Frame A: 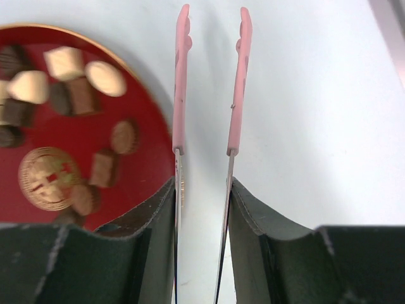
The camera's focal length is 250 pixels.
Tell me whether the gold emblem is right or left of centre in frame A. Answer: Left
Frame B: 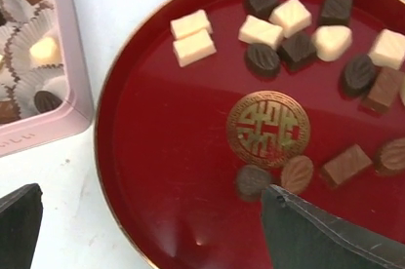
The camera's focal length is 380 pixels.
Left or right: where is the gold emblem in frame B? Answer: Right
